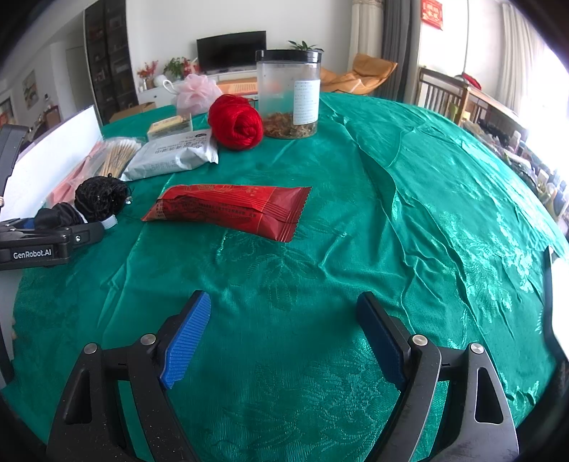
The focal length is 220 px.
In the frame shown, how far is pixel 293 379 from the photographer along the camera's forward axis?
89mm

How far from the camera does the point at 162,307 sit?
11.3 cm

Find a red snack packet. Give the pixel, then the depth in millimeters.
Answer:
[231,210], 129 millimeters

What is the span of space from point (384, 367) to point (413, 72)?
104.09 inches

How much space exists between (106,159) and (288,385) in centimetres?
32.2

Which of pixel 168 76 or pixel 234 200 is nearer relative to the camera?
pixel 234 200

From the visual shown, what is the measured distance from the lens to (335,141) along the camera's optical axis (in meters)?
0.266

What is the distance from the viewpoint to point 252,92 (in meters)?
0.429

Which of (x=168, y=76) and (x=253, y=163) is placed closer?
(x=253, y=163)

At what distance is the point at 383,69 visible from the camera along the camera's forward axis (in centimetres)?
151.2

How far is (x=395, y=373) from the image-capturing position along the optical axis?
0.060 meters

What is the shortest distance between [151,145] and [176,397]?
0.279m

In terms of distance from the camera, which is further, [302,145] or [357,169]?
[302,145]

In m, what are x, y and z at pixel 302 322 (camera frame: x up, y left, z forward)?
(-0.048, -0.010, 0.110)

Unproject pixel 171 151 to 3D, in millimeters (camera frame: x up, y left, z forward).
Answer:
(92, 130, 221)

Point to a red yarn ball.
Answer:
[236,123]

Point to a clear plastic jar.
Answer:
[290, 95]

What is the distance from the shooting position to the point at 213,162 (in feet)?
0.755

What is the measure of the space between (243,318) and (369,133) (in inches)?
12.14

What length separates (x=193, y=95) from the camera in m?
0.338
